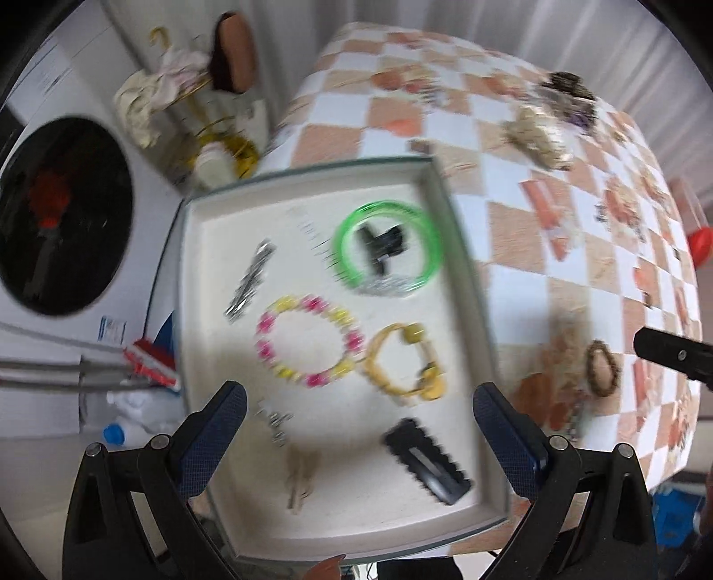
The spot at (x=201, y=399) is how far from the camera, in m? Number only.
0.177

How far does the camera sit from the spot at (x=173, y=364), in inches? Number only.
24.2

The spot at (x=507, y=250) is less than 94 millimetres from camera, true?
no

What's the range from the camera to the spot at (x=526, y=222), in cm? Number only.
22.7

